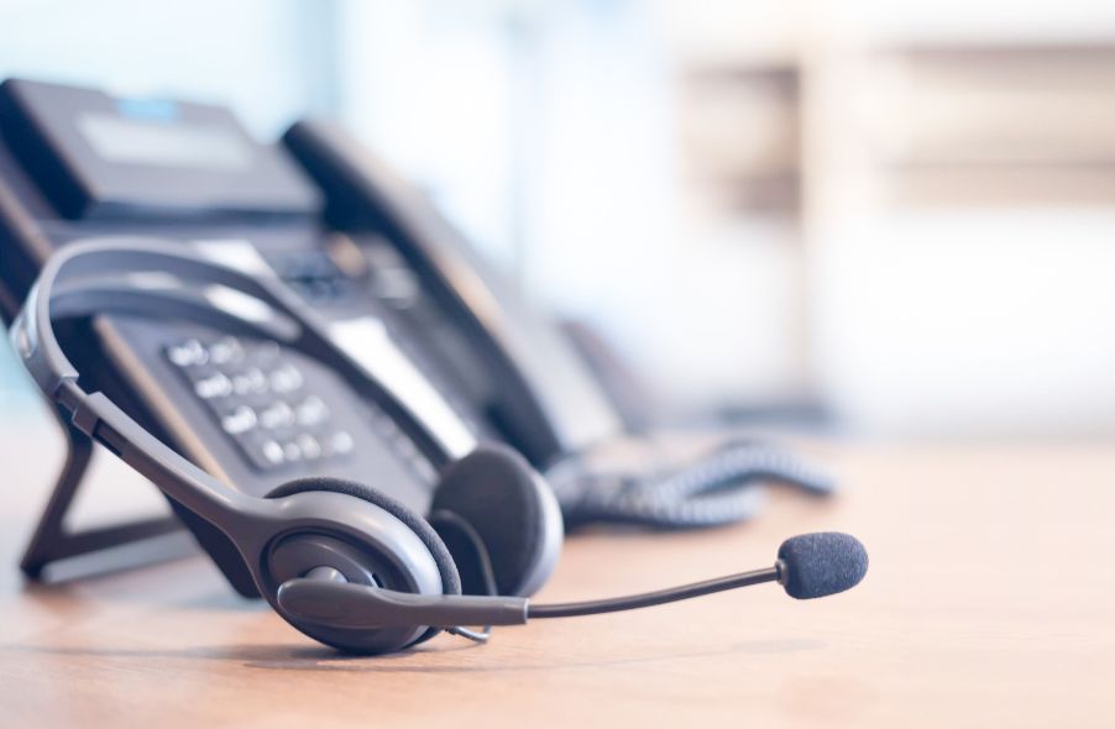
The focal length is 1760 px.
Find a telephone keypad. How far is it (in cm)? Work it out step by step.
Location: (260, 400)
Edge pixels: (176, 344), (336, 457)
Size in the image = √((336 - 176)² + (457 - 344)²) = 196 px
True size ≈ 6.4 cm
Distance = focal length · true size / size in the image = 1760 · 6.4 / 196 = 57.5 cm
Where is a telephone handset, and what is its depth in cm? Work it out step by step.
Location: (464, 302)
Edge pixels: (303, 121), (590, 442)
Size in the image = √((590 - 303)² + (442 - 121)²) = 431 px
True size ≈ 18.4 cm
Distance = focal length · true size / size in the image = 1760 · 18.4 / 431 = 75.1 cm
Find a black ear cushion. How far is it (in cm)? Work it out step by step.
Location: (387, 507)
Edge pixels: (296, 480), (459, 576)
Size in the image = √((459 - 296)² + (576 - 480)²) = 189 px
True size ≈ 5.0 cm
Distance = focal length · true size / size in the image = 1760 · 5.0 / 189 = 46.6 cm
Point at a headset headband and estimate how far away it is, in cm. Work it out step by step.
Location: (162, 302)
Edge pixels: (29, 294), (440, 465)
Size in the image = √((440 - 29)² + (465 - 294)²) = 445 px
True size ≈ 13.7 cm
Distance = focal length · true size / size in the image = 1760 · 13.7 / 445 = 54.2 cm
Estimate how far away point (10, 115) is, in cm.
59.9
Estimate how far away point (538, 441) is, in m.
0.71
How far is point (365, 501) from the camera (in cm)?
45.8
